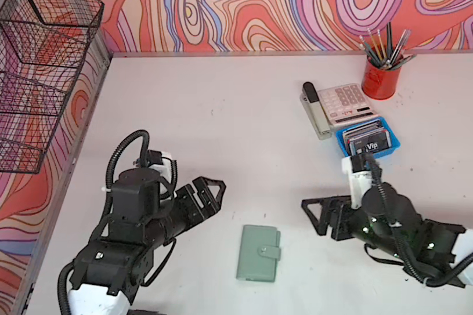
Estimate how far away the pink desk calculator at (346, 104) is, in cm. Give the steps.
Endpoints: (324, 109), (369, 99)
True size ~ 12.3 cm
Apparent size = sqrt((369 - 324)**2 + (109 - 99)**2) = 46 px
Focal length ~ 430 px
Depth = focal length * true size / apparent size = 430 * 12.3 / 46 = 115.0 cm
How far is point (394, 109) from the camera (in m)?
1.116
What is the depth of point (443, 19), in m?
1.208
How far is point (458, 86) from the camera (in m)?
1.175
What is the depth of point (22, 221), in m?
0.889
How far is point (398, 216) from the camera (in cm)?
59.9
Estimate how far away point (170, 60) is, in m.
1.275
